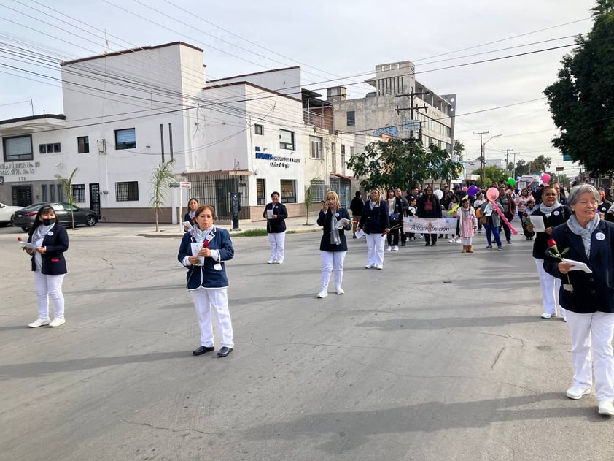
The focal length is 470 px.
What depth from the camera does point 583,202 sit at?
12.8 ft

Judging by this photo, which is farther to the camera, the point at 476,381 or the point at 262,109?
the point at 262,109

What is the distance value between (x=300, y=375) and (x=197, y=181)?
85.9ft

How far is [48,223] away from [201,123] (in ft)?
77.9

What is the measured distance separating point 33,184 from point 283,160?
62.3 feet

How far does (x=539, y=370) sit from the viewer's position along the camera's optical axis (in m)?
4.74

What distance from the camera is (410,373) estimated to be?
4727 mm

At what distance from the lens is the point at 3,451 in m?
3.52

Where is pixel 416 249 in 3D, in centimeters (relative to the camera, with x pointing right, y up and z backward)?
(348, -61, -1488)

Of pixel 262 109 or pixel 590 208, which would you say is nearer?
pixel 590 208

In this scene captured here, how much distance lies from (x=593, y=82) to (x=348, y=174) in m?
19.5

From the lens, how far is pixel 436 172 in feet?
74.8

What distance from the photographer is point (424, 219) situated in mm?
15930

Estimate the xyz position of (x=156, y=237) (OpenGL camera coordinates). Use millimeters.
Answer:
(-7214, -349, -22328)

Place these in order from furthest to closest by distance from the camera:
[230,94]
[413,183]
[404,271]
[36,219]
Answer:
1. [230,94]
2. [413,183]
3. [404,271]
4. [36,219]

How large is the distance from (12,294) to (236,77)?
107 ft

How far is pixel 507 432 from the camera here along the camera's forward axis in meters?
3.55

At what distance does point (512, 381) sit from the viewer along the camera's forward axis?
4.48m

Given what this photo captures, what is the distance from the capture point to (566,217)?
619 centimetres

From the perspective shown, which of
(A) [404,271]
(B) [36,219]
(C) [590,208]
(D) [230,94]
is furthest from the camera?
(D) [230,94]

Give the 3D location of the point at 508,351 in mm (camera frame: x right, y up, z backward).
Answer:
(2317, -1383, -5355)

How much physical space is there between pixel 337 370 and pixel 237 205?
2075 cm

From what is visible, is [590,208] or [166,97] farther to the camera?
[166,97]
